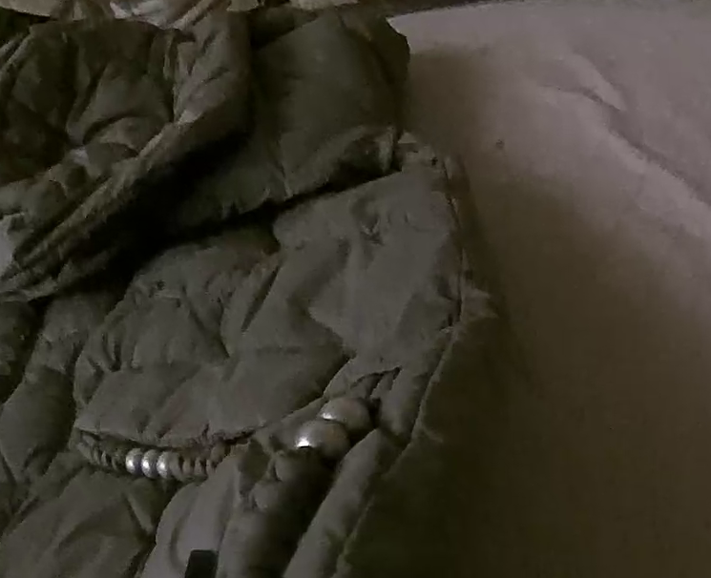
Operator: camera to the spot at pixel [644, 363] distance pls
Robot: About 242 mm.
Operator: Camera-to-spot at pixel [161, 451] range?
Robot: I'd estimate 219 mm.
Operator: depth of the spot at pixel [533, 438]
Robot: Looks like 231 mm.
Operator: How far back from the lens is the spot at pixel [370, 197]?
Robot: Somewhere near 304 mm.
